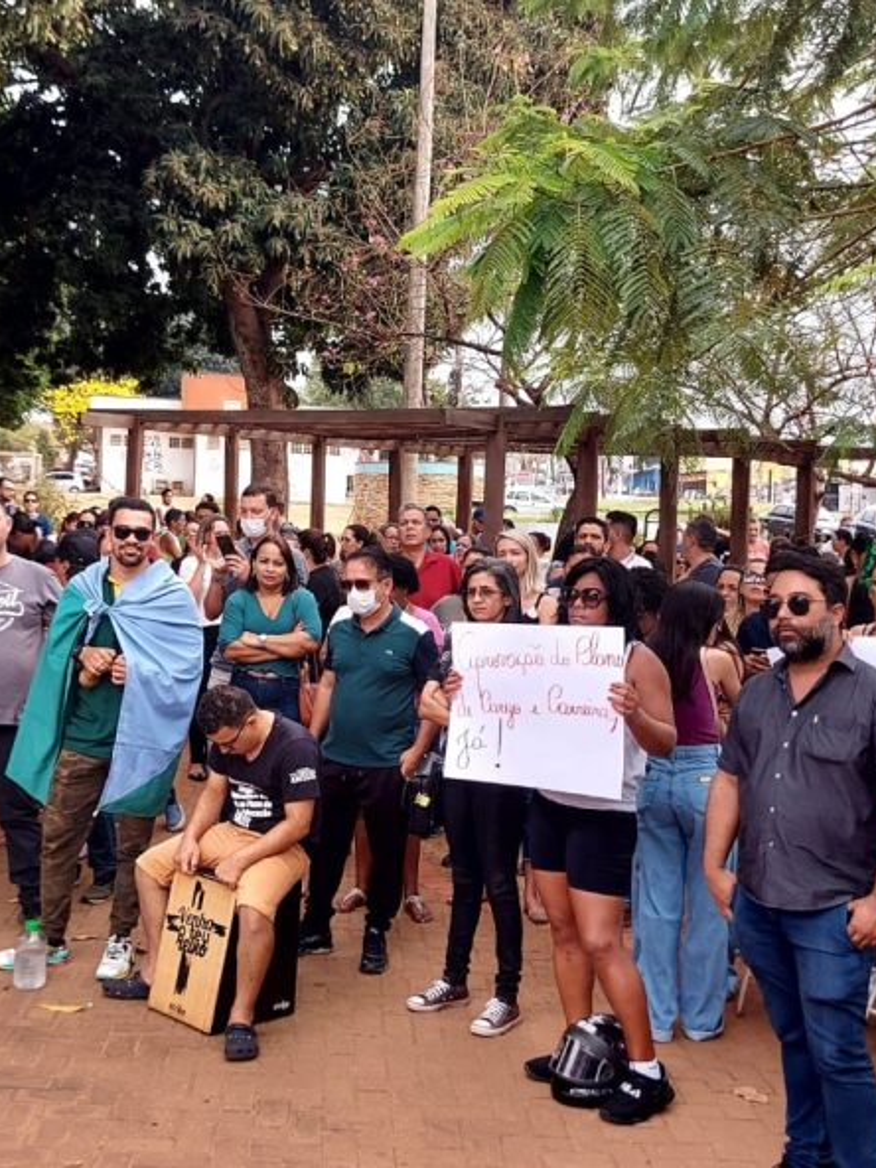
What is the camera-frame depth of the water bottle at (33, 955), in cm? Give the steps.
Opposite edges: (35, 920), (28, 990)
Physical span parallel to the image plane ≈ 30.8 cm
Apparent span = √((35 − 28)² + (990 − 920)²) = 70 px
Focal length ≈ 1370 px
Distance = focal length × physical span ÷ apparent span = 1370 × 30.8 ÷ 70 = 602.8 cm
